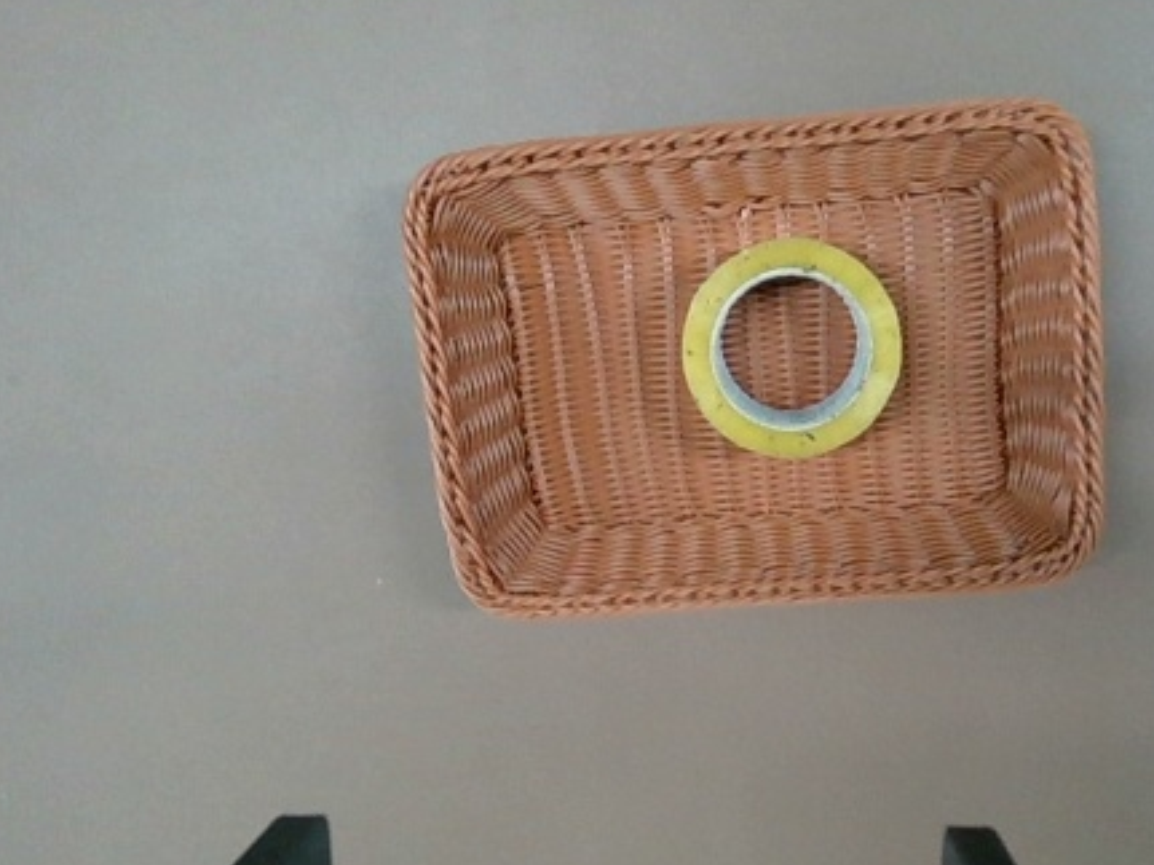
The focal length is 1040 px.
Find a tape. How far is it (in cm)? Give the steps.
Pixel: (783, 432)
Edge pixels: (792, 239), (792, 456)
Size in pixels = 456 - 239 = 217 px
Physical size ≈ 11.2 cm
Depth = focal length × physical size / size in pixels = 1040 × 11.2 / 217 = 53.7 cm
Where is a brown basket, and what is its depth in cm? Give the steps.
Pixel: (563, 253)
Edge pixels: (426, 391), (1099, 335)
Size in pixels = √((1099 - 426)² + (391 - 335)²) = 675 px
Physical size ≈ 34.4 cm
Depth = focal length × physical size / size in pixels = 1040 × 34.4 / 675 = 53.0 cm
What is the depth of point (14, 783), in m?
0.667
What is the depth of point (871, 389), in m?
0.539
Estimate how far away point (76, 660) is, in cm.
64.8
